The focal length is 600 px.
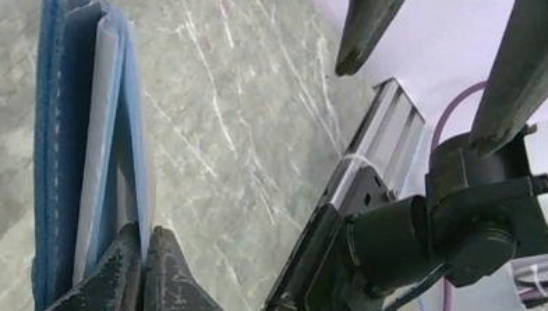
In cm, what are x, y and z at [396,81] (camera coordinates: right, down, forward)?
(13.8, -8.5, 72.9)

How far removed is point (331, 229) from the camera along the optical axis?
484mm

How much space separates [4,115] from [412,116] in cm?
52.3

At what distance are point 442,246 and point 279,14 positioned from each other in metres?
0.267

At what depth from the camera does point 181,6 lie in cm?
45.8

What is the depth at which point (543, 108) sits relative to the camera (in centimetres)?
69.5

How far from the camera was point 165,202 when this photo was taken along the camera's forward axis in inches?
14.13

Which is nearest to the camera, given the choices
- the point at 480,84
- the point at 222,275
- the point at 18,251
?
the point at 18,251

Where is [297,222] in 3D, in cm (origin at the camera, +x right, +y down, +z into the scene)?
(1.6, 5.1, 46.2)

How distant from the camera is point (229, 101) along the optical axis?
455 mm

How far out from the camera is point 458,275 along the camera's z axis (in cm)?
42.6

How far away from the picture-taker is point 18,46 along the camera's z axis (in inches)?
12.53

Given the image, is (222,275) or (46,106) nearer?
(46,106)

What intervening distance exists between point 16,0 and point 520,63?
0.893 ft

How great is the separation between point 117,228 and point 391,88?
0.625 m

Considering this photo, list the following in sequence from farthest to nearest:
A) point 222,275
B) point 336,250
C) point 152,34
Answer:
point 336,250
point 152,34
point 222,275

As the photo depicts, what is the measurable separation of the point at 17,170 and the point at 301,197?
245 mm

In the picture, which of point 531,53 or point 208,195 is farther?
point 208,195

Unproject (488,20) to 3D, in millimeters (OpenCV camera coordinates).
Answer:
(219, -141, 671)

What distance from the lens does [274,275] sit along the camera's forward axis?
1.357ft

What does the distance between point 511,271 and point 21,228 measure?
644 mm

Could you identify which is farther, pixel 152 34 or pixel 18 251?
pixel 152 34

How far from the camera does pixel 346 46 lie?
162mm
